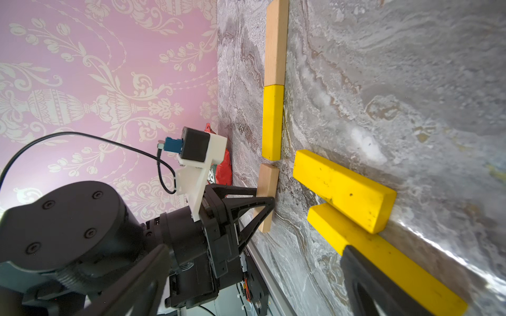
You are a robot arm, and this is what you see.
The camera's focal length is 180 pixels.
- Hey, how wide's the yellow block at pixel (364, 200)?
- Around 3.1 cm, I'd say.
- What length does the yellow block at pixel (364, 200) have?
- Best guess, 8.9 cm.
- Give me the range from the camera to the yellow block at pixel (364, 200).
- Around 12.4 cm.
